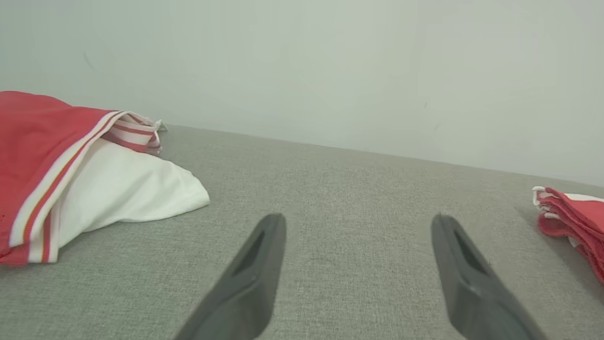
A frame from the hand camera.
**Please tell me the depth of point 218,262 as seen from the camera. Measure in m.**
0.253m or so.

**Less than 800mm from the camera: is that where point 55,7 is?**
yes

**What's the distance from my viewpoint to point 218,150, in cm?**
41.3cm or so.

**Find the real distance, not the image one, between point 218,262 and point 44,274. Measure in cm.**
Looks like 10.5cm.

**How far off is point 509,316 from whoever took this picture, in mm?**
Its depth is about 67mm.

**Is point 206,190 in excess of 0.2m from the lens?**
yes

